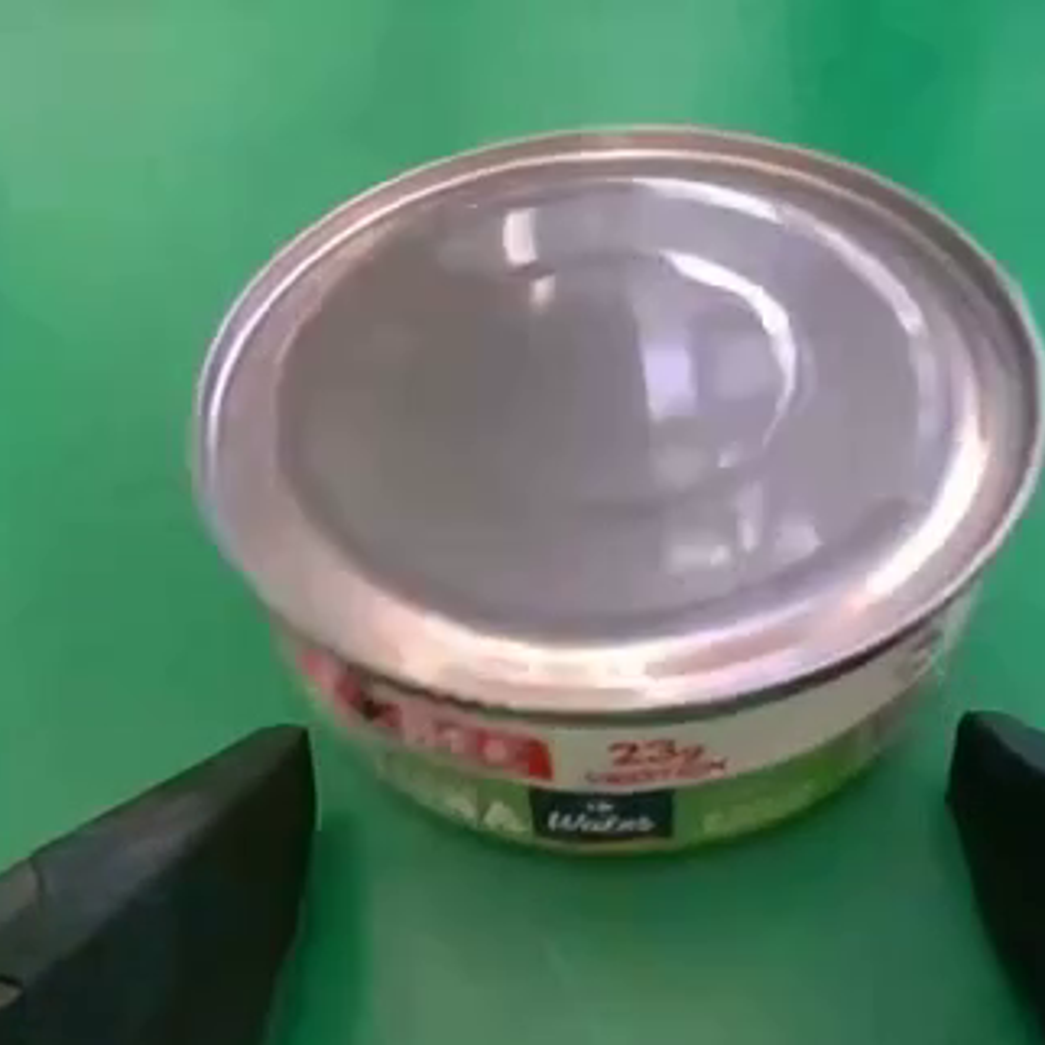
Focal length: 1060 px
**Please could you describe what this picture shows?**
A round, shallow can with a shiny silver top and a green, white and red label sits on a green surface, with the black tips of a gripper on either side in the foreground.

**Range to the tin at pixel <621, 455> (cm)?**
10.0

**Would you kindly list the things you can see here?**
I can see a metal can with a printed label, two black gripper fingers and a green surface.

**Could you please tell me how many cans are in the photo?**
There is one can.

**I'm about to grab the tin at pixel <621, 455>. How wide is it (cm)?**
8.0

